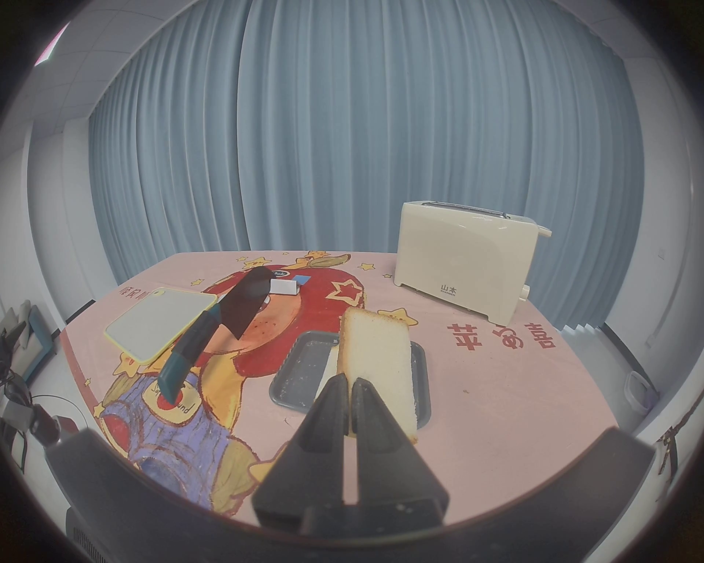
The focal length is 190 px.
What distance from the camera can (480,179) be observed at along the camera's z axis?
2.545 feet

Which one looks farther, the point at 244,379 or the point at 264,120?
the point at 264,120

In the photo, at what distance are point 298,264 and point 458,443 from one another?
18.18 inches

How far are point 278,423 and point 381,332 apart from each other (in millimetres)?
141

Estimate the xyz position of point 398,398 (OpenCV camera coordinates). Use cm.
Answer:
(2.4, 6.1, 8.8)

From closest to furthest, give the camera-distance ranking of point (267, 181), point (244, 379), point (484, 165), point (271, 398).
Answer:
point (271, 398) → point (244, 379) → point (484, 165) → point (267, 181)

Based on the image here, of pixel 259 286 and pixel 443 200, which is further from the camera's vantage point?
pixel 443 200

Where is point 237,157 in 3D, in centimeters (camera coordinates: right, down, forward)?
(-66.1, -72.0, 88.1)

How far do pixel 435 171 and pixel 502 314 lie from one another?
2.701ft

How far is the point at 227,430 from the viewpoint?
5.24 inches

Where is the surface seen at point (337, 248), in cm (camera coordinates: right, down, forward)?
(-7.9, -18.5, 106.6)

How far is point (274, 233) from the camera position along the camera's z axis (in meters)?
1.078

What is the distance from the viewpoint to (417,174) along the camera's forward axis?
834mm

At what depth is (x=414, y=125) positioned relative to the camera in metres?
0.718

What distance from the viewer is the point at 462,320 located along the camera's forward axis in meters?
0.271

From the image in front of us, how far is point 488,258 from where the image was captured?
0.234 m

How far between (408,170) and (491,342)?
876 mm

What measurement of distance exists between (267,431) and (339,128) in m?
1.083

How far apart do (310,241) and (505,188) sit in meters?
1.118

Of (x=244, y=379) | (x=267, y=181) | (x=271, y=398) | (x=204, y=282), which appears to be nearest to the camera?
(x=271, y=398)

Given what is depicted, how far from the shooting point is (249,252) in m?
0.582

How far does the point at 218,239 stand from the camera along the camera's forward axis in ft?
3.660

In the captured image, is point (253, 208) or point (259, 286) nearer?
point (259, 286)
